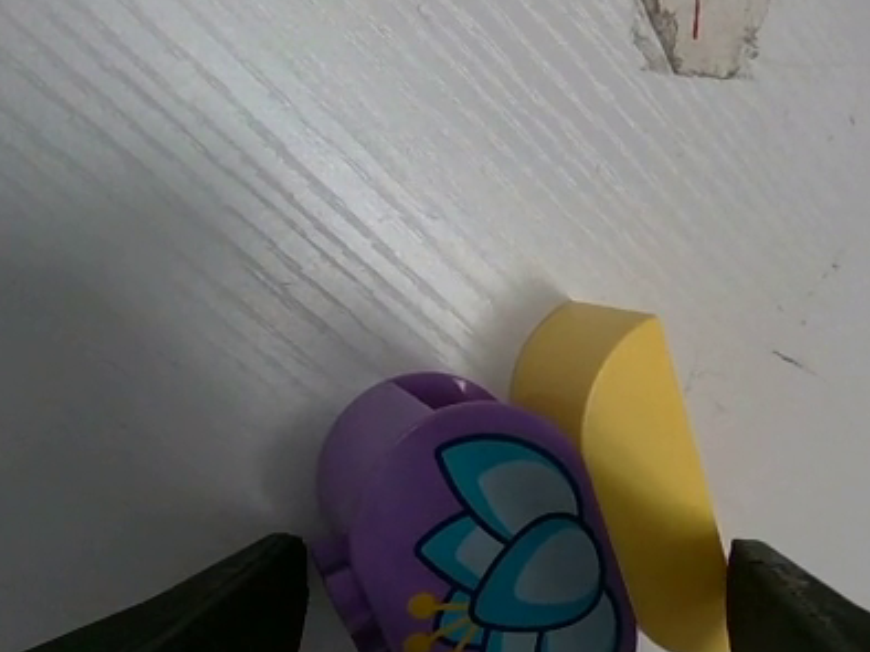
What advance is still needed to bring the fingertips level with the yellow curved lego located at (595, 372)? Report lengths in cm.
1.3 centimeters.
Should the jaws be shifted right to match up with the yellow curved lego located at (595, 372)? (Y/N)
Y.
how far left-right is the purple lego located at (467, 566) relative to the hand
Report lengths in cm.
Left: 0.5 centimeters.
